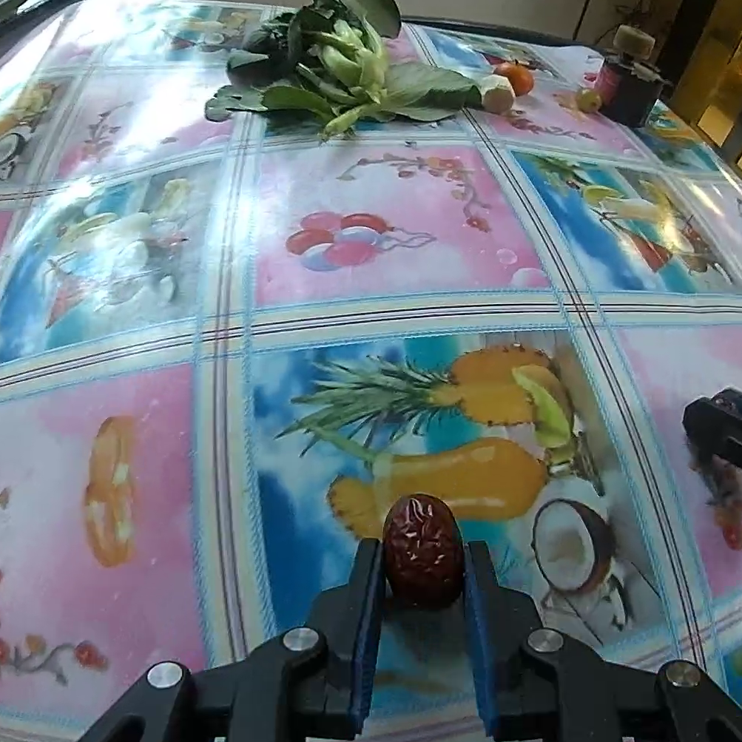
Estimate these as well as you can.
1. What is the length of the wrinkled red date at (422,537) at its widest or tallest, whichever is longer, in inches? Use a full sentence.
The overall length of the wrinkled red date at (422,537) works out to 1.2 inches.
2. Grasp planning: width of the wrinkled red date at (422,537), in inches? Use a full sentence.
A grasp on the wrinkled red date at (422,537) requires a jaw opening of about 0.8 inches.
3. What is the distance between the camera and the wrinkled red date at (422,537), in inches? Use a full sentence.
The camera sees the wrinkled red date at (422,537) at a depth of 4.5 inches.
